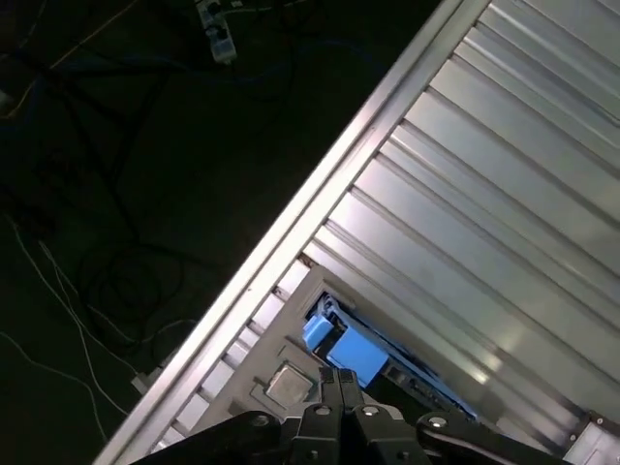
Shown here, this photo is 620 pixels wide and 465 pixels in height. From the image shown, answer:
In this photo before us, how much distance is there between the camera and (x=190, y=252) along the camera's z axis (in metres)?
1.22

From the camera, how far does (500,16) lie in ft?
1.20

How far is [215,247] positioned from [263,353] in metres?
0.90

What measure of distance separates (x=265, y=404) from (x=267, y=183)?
0.94 m

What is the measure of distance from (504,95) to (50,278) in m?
1.37

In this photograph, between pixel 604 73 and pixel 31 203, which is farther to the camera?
pixel 31 203

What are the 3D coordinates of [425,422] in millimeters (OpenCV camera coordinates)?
(32, 51, 105)

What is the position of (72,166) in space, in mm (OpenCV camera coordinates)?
(-771, -232, 1230)

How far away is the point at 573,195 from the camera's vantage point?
1.169ft

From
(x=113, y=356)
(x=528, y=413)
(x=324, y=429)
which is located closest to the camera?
(x=324, y=429)

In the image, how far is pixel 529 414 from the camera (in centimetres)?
35.1

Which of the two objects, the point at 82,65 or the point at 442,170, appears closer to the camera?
the point at 442,170

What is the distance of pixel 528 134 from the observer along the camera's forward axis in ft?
1.18

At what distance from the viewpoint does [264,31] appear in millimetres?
1231

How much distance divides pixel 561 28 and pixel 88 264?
132.1 centimetres

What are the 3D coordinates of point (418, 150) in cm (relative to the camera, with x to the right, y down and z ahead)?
(10.2, -8.2, 36.3)

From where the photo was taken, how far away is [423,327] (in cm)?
35.8

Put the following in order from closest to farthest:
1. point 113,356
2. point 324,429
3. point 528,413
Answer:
1. point 324,429
2. point 528,413
3. point 113,356

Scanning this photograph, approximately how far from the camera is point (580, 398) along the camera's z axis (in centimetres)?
34.9

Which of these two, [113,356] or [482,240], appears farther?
[113,356]

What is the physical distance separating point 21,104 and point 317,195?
1353 mm

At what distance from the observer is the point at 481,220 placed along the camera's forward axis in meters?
0.36

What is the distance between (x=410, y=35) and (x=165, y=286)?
3.697ft
